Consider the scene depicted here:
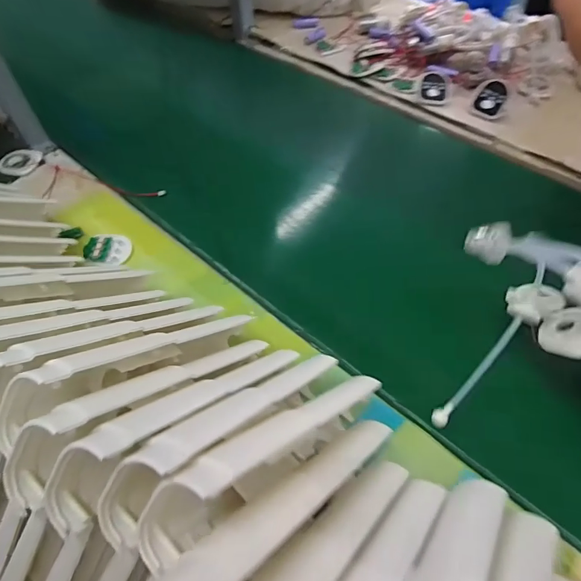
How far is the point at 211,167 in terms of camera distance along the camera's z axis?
0.83 m

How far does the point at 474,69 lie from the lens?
0.70 m

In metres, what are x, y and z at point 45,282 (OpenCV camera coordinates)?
(-0.200, -0.006, 0.358)

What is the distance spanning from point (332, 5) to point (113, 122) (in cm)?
48.6

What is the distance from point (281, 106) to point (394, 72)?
11.16 inches

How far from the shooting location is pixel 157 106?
0.76 m

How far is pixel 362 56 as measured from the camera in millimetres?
726

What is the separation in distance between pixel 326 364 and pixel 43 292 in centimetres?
23.9

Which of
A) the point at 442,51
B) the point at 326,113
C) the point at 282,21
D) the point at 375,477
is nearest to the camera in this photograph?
the point at 375,477

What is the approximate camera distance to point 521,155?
61.5cm

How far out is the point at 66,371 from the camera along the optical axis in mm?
257

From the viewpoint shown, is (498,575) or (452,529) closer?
(498,575)

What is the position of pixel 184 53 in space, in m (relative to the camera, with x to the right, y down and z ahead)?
(-0.204, -0.454, 0.840)

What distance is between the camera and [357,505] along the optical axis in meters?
0.28

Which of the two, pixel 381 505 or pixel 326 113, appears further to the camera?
pixel 326 113

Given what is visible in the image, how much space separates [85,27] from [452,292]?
0.83 meters

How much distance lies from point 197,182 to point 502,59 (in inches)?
21.26

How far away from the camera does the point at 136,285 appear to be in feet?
1.47

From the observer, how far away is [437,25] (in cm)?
77.1

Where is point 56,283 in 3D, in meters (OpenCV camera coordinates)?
(-0.194, -0.006, 0.364)

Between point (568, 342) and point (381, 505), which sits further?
point (568, 342)

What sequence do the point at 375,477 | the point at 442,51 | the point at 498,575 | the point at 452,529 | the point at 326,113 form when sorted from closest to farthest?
1. the point at 498,575
2. the point at 452,529
3. the point at 375,477
4. the point at 442,51
5. the point at 326,113

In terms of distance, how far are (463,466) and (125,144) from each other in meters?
0.65
